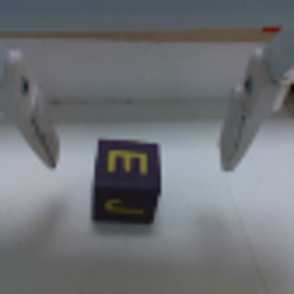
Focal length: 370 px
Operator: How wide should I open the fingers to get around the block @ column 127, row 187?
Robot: 32 mm.
